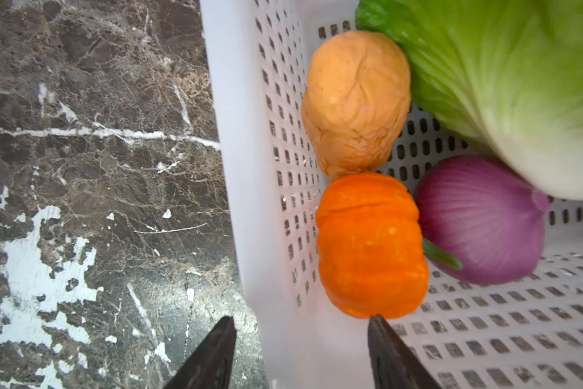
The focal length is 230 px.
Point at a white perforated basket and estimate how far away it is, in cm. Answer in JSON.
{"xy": [244, 169], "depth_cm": 8.7}
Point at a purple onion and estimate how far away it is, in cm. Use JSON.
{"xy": [481, 222], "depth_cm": 11.8}
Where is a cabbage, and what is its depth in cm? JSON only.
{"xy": [527, 81], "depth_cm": 9.5}
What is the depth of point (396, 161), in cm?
17.9
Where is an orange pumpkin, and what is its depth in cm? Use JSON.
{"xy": [371, 247], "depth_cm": 10.3}
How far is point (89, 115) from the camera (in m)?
0.201
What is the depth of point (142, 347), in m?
0.206
